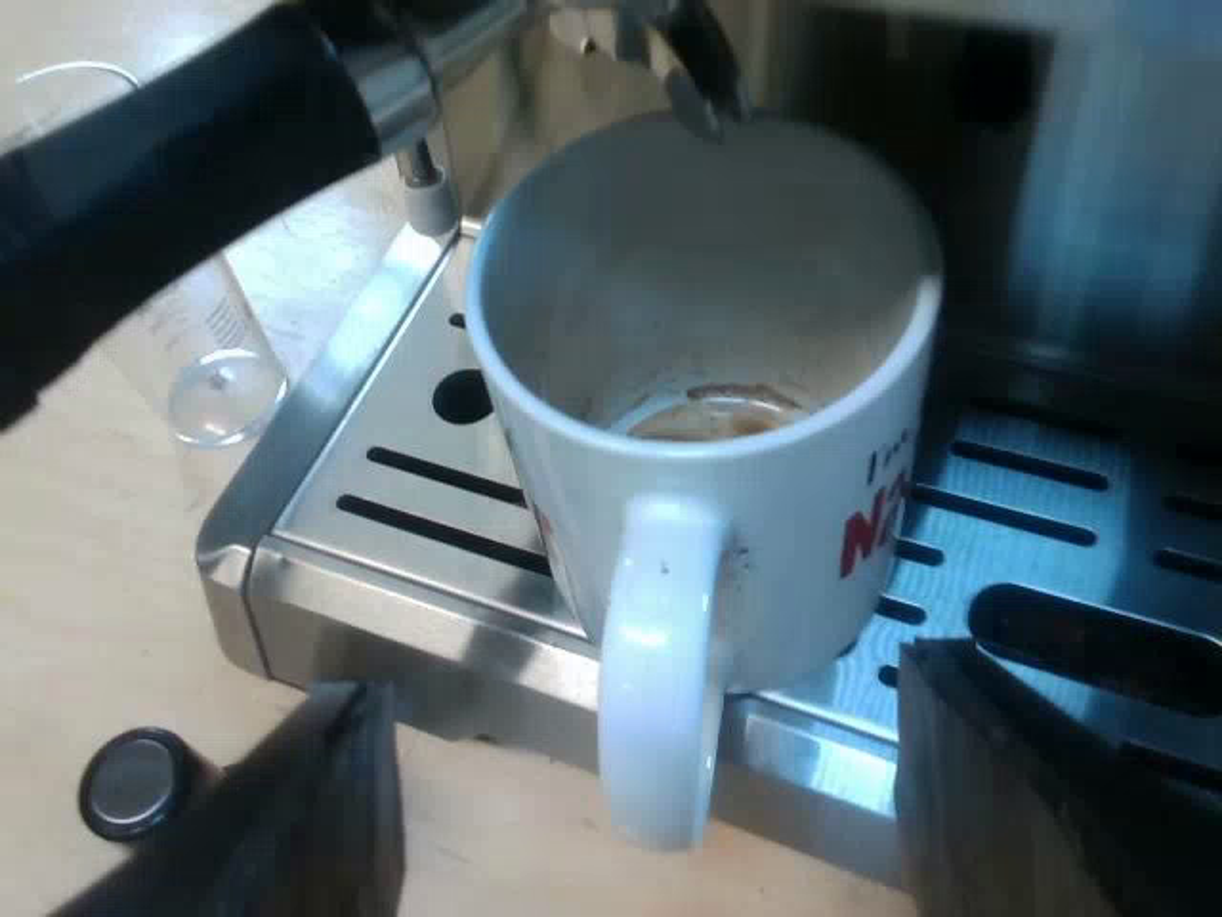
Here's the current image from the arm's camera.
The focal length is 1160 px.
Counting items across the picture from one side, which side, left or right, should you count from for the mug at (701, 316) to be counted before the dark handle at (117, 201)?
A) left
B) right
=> B) right
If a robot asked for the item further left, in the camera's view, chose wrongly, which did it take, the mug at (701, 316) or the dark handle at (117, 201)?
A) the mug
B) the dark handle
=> A) the mug
